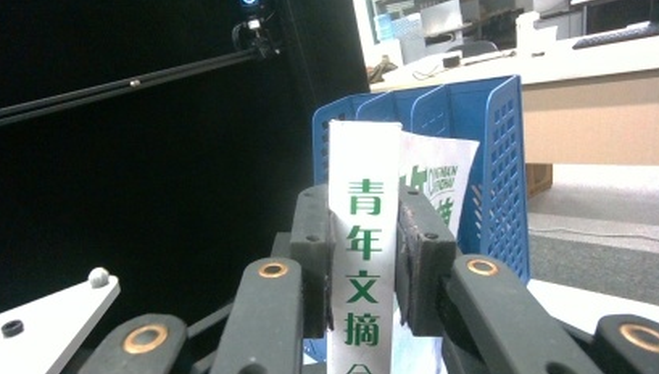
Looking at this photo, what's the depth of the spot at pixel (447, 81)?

That's 62 in.

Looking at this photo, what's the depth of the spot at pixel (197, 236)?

That's 50 in.

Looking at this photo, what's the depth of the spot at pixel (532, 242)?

That's 61 in.

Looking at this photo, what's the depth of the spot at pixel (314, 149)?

That's 20 in.

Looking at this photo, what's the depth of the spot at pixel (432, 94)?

That's 16 in.

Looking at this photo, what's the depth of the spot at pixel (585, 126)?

That's 52 in.

